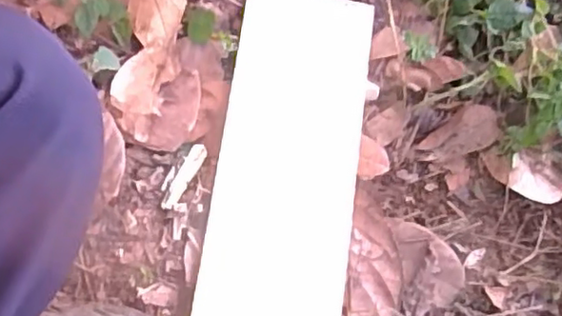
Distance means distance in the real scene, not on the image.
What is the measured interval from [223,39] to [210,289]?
204 millimetres

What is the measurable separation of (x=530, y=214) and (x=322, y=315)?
187 mm

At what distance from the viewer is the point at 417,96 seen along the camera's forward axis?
537 millimetres

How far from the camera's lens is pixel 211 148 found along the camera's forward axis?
1.696 ft

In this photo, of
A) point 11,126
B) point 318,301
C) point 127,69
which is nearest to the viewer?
point 11,126

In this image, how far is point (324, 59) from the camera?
1.773ft

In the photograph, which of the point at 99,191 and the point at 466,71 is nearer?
the point at 99,191

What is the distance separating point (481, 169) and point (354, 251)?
0.129 m

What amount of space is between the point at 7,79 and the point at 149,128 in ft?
0.733

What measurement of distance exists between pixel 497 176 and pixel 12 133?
37.2cm

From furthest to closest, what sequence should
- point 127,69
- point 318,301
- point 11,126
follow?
point 127,69 → point 318,301 → point 11,126

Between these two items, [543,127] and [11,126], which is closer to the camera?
[11,126]

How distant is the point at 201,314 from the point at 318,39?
0.819ft

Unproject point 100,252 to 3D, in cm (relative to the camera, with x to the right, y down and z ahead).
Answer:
(-13.7, 7.2, 47.7)

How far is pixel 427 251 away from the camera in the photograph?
18.94 inches

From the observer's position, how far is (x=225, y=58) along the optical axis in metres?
0.533

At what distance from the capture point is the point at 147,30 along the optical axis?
0.531m

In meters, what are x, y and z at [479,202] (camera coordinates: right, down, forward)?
(0.161, 0.036, 0.508)

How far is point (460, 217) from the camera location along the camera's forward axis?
1.653ft

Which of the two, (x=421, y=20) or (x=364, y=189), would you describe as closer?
(x=364, y=189)

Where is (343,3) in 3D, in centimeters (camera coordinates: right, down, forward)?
(5.4, -13.4, 55.0)

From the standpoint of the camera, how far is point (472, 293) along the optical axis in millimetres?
470

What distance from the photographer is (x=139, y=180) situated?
0.500 meters
